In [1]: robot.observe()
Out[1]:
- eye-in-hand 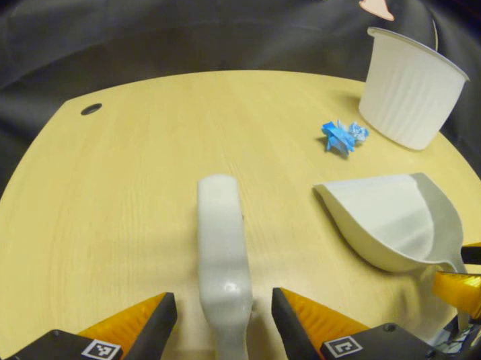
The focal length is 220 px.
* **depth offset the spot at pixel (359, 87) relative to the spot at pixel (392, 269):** 0.407 m
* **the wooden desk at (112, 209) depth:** 0.218 m
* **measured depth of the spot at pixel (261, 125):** 0.350 m
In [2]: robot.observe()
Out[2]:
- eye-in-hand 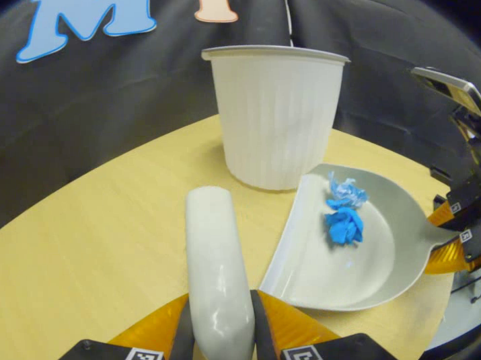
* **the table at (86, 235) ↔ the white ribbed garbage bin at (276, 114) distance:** 0.321 m
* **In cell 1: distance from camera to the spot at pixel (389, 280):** 0.174 m
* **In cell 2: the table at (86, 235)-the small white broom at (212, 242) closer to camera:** the small white broom
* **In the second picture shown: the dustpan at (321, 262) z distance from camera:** 0.222 m
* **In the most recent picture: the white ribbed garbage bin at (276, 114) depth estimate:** 0.239 m
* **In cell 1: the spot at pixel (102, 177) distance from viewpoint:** 0.251 m
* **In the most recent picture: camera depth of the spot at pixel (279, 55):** 0.185 m
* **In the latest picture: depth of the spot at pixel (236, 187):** 0.339 m
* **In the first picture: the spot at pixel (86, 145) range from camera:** 0.299 m
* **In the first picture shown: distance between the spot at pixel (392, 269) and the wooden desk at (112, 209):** 0.323 m
